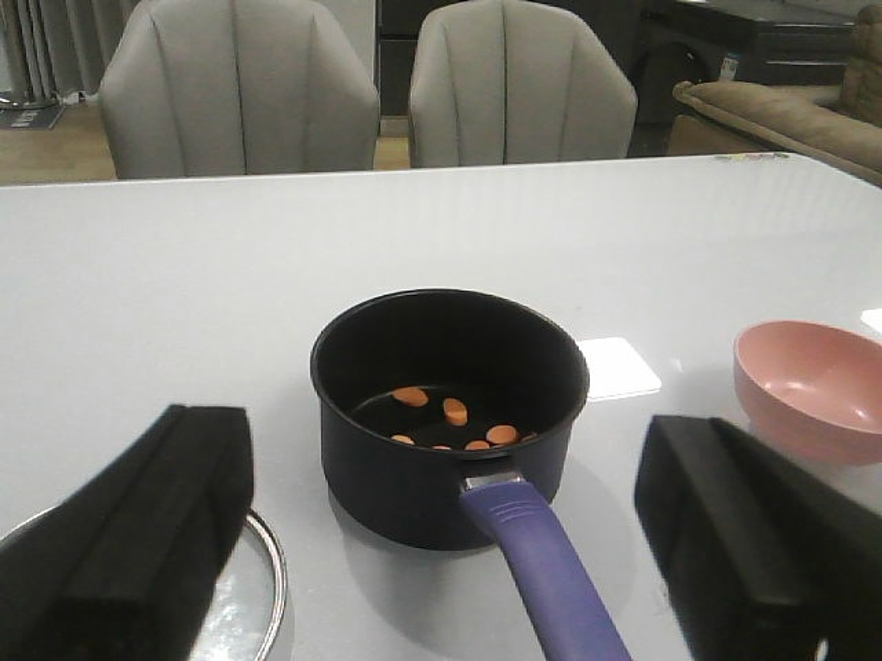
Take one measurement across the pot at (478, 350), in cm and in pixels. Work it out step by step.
Physical span ≈ 13.4 cm
Opposite edges: (338, 500), (561, 468)
Apparent span = √((561 - 338)² + (500 - 468)²) = 225 px
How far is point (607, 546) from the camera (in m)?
0.409
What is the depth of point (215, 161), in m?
1.297
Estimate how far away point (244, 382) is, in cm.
52.0
